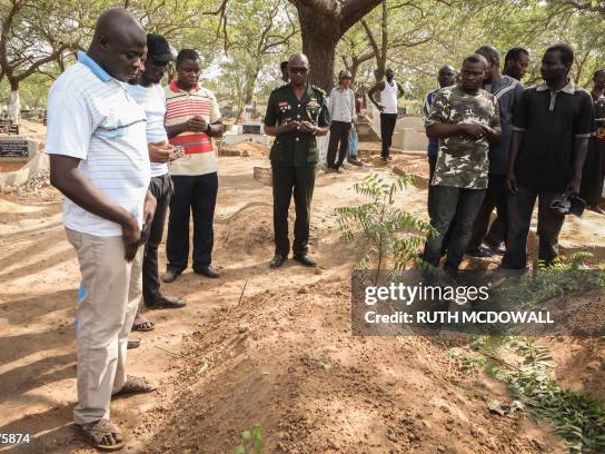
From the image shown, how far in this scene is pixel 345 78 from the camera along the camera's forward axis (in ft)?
29.4

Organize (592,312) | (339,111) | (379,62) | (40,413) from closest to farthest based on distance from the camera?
(40,413) → (592,312) → (339,111) → (379,62)

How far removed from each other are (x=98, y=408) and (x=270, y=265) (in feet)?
9.47

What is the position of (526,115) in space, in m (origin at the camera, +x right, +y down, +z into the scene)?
(1.78, -0.89, 4.19)

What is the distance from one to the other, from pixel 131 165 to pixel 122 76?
0.37 meters

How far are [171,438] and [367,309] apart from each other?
5.03ft

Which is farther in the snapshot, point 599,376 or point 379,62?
point 379,62

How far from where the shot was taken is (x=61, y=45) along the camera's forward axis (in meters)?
19.3

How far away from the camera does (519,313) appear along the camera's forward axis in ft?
13.4

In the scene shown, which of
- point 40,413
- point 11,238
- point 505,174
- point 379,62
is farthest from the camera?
point 379,62

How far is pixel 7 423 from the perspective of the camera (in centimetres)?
268

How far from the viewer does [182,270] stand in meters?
4.92

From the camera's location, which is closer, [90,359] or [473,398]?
[90,359]

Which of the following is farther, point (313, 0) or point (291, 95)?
point (313, 0)

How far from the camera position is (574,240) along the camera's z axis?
17.7 ft

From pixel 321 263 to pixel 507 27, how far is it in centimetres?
1392

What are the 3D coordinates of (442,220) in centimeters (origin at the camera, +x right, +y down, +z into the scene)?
(104, -5, 391)

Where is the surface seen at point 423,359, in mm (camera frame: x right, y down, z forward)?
(704, 777, 3070)

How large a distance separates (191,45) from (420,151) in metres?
13.7

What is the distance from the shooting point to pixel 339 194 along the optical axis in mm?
7949

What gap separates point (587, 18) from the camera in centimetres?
1746

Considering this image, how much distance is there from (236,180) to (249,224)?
3551mm

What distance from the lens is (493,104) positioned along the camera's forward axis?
12.7 feet
